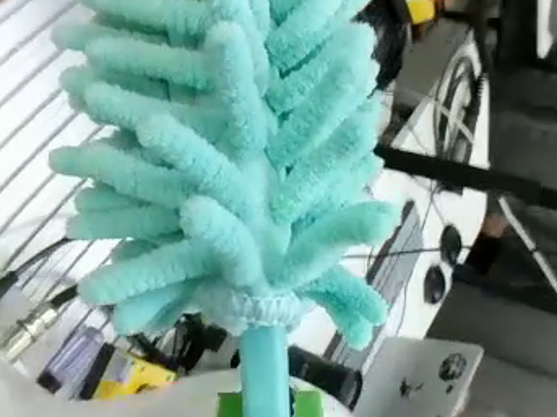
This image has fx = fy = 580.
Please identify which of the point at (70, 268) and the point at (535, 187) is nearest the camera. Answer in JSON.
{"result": "point at (535, 187)"}
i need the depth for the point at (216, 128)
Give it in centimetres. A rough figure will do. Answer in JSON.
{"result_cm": 11}
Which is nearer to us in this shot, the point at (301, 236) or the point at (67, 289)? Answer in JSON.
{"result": "point at (301, 236)"}
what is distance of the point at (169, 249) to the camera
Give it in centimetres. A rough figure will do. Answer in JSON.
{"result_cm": 11}
